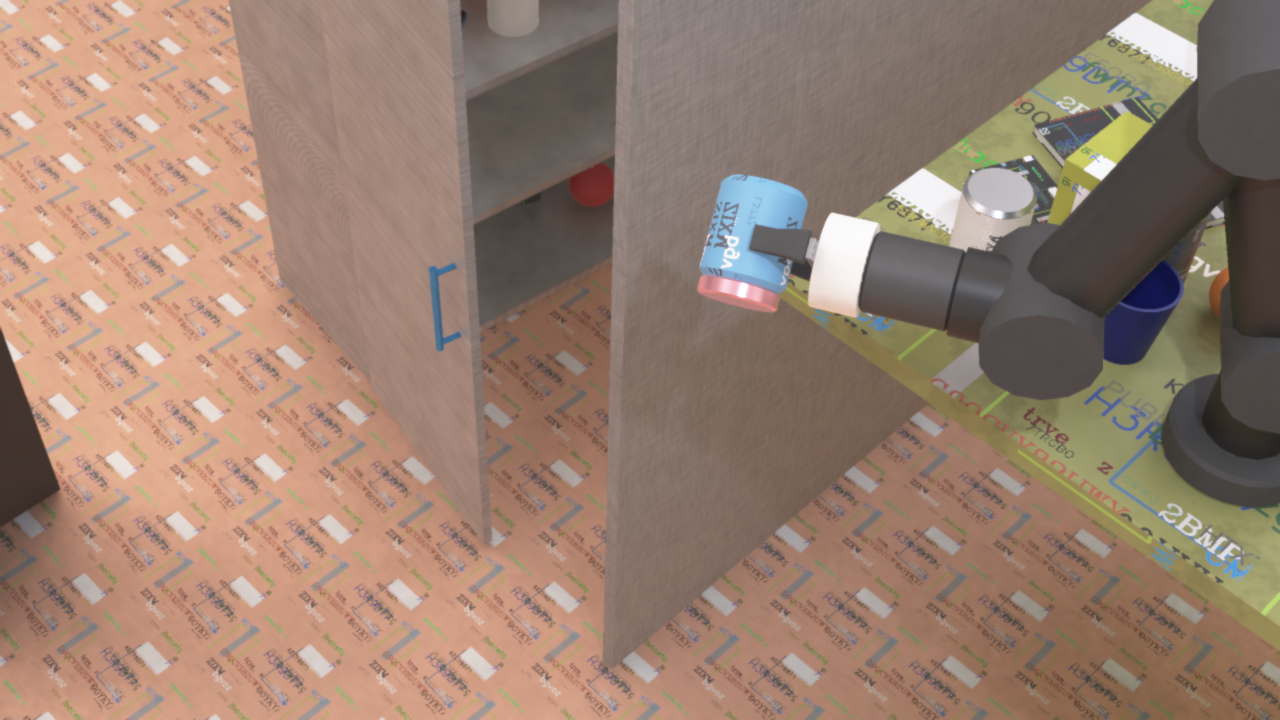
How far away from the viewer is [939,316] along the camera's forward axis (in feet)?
4.46

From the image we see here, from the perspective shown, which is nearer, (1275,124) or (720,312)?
(1275,124)

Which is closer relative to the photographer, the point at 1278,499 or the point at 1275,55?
the point at 1275,55

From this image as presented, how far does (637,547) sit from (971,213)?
84.6 cm

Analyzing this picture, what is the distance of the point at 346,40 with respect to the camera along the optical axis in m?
2.11

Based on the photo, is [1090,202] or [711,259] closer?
[1090,202]

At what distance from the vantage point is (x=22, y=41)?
10.694ft

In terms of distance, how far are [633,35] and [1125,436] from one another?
0.57m

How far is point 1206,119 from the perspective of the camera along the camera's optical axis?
1167 mm

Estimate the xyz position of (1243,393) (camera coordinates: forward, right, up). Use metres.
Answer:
(1.351, 0.480, -0.027)

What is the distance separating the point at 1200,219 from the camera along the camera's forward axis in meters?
1.25

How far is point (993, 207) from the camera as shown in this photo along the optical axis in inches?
58.94

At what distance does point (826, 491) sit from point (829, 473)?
0.127 feet

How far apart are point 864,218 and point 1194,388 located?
35.9 centimetres

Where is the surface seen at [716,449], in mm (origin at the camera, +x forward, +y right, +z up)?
(2214, 100, -117)

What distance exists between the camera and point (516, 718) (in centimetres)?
231.9

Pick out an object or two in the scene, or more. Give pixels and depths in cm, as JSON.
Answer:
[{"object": "jar", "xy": [733, 237], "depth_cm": 138.4}]

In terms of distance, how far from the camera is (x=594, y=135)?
8.961 ft
